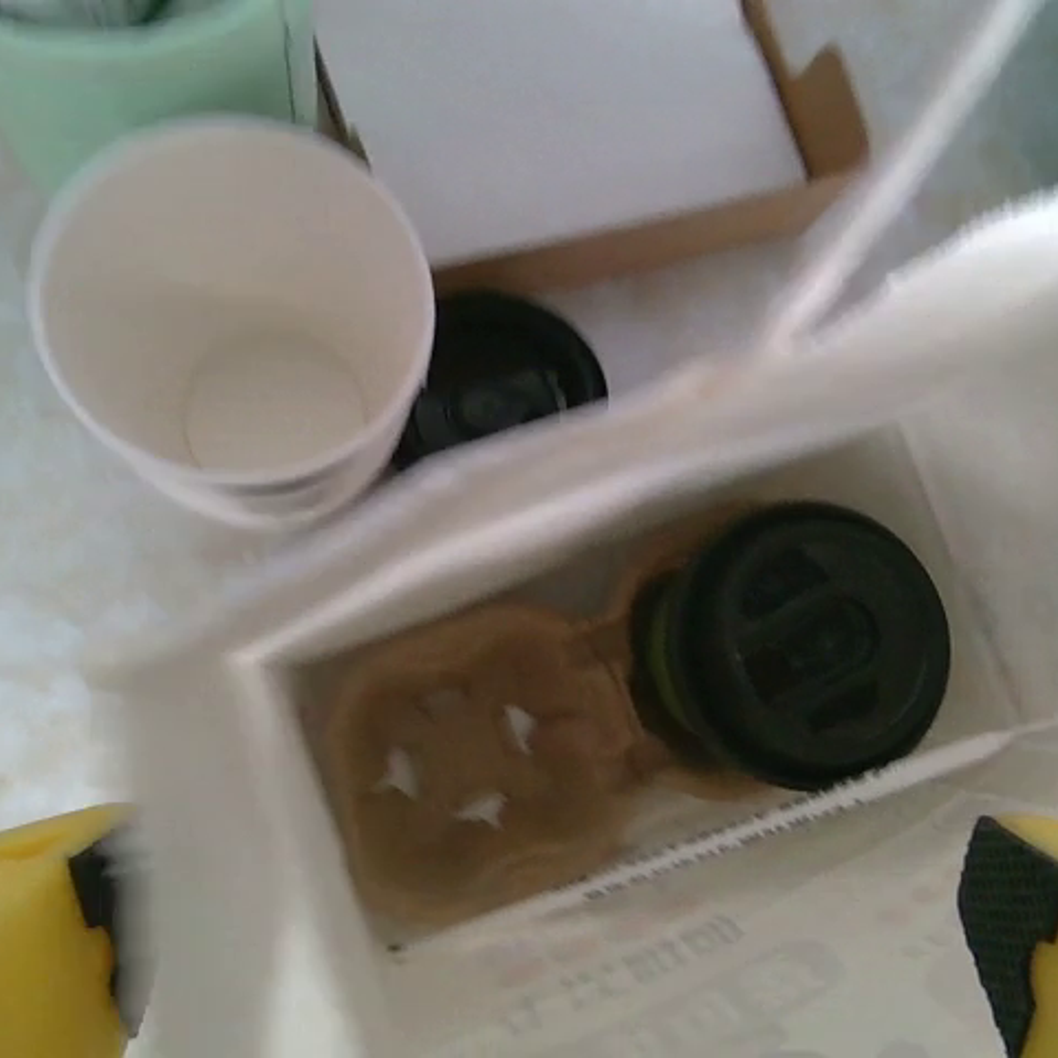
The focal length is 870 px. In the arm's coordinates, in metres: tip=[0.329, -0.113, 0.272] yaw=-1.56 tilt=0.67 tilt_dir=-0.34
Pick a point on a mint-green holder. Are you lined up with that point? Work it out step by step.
Mint-green holder: pixel (115, 78)
Spot straight below the gripper: (399, 736)
Error right in the picture: about -0.084 m
Error up in the picture: about 0.163 m
Picture right, in the arm's axes = (cos(yaw), sin(yaw)) = (cos(-1.56), sin(-1.56)) = (0.011, -1.000)
Picture up, in the arm's axes = (-sin(yaw), cos(yaw)) = (1.000, 0.011)
Move = error right * picture right + error up * picture up = -0.084 * (0.011, -1.000) + 0.163 * (1.000, 0.011) = (0.162, 0.086) m
New position = tip + move = (0.329, -0.113) + (0.162, 0.086) = (0.491, -0.027) m
Length of the move = sqrt(0.162^2 + 0.086^2) = 0.183 m
Lined up (within 0.02 m)? 0.183 >= 0.02, so no
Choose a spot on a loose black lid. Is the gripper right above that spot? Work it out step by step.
Loose black lid: pixel (512, 364)
Spot straight below the gripper: (399, 736)
Error right in the picture: about 0.040 m
Error up in the picture: about 0.146 m
Picture right, in the arm's axes = (cos(yaw), sin(yaw)) = (cos(-1.56), sin(-1.56)) = (0.011, -1.000)
Picture up, in the arm's axes = (-sin(yaw), cos(yaw)) = (1.000, 0.011)
Move = error right * picture right + error up * picture up = 0.040 * (0.011, -1.000) + 0.146 * (1.000, 0.011) = (0.146, -0.038) m
New position = tip + move = (0.329, -0.113) + (0.146, -0.038) = (0.475, -0.151) m
Length of the move = sqrt(0.146^2 + (-0.038)^2) = 0.151 m
Lined up (within 0.02 m)? 0.151 >= 0.02, so no
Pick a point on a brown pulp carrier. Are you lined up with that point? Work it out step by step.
Brown pulp carrier: pixel (457, 761)
Spot straight below the gripper: (399, 736)
Error right in the picture: about 0.021 m
Error up in the picture: about -0.009 m
Picture right, in the arm's axes = (cos(yaw), sin(yaw)) = (cos(-1.56), sin(-1.56)) = (0.011, -1.000)
Picture up, in the arm's axes = (-sin(yaw), cos(yaw)) = (1.000, 0.011)
Move = error right * picture right + error up * picture up = 0.021 * (0.011, -1.000) + (-0.009) * (1.000, 0.011) = (-0.009, -0.021) m
New position = tip + move = (0.329, -0.113) + (-0.009, -0.021) = (0.320, -0.134) m
Length of the move = sqrt((-0.009)^2 + (-0.021)^2) = 0.023 m
Lined up (within 0.02 m)? 0.023 >= 0.02, so no
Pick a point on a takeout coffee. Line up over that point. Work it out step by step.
Takeout coffee: pixel (810, 644)
Spot straight below the gripper: (399, 736)
Error right in the picture: about 0.117 m
Error up in the picture: about 0.031 m
Picture right, in the arm's axes = (cos(yaw), sin(yaw)) = (cos(-1.56), sin(-1.56)) = (0.011, -1.000)
Picture up, in the arm's axes = (-sin(yaw), cos(yaw)) = (1.000, 0.011)
Move = error right * picture right + error up * picture up = 0.117 * (0.011, -1.000) + 0.031 * (1.000, 0.011) = (0.032, -0.117) m
New position = tip + move = (0.329, -0.113) + (0.032, -0.117) = (0.361, -0.230) m
Length of the move = sqrt(0.032^2 + (-0.117)^2) = 0.121 m
Lined up before moving (within 0.02 m)? 0.121 >= 0.02, so no
